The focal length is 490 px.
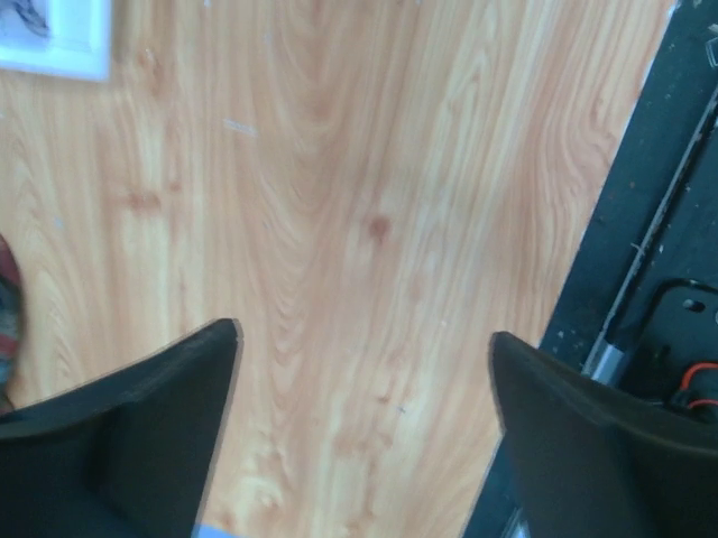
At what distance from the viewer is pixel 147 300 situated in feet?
1.23

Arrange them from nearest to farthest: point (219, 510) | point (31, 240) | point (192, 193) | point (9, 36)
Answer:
point (9, 36) → point (192, 193) → point (31, 240) → point (219, 510)

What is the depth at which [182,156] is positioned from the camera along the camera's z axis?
316 millimetres

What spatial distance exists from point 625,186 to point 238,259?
0.24m

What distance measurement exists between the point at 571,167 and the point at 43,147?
1.141ft

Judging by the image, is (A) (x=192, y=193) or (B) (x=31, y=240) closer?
(A) (x=192, y=193)

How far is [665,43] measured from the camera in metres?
0.23

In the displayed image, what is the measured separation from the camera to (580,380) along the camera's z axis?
10.0 cm

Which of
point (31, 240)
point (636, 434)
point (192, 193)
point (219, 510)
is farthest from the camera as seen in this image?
point (219, 510)

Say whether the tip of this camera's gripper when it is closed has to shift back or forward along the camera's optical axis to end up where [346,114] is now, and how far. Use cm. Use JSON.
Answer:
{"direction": "forward", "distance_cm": 12.9}

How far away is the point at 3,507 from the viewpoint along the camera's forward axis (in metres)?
0.06

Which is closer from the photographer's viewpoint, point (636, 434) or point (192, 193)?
point (636, 434)

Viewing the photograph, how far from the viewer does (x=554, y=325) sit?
1.007 feet

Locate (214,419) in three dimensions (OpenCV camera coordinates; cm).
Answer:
(-3.9, 4.1, 13.1)

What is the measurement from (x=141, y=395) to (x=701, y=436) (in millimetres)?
92

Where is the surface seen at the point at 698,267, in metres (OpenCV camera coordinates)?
(0.186, -0.001, 0.261)

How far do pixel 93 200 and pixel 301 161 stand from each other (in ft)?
0.54

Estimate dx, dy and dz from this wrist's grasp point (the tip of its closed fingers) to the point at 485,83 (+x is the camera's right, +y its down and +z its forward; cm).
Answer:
(6.5, -11.7, 10.4)

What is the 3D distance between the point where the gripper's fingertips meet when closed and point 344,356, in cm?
20.2

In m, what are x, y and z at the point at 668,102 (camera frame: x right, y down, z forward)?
(0.157, -0.085, 0.242)

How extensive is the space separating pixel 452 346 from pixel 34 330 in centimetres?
35.9

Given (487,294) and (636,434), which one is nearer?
(636,434)

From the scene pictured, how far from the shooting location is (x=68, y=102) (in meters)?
0.32

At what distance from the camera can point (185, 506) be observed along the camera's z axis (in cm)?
11.1

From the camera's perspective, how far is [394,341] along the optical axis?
331mm

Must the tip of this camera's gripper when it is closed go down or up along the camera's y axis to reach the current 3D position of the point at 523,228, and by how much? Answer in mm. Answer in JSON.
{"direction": "up", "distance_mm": 44}

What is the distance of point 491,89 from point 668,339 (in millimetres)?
177
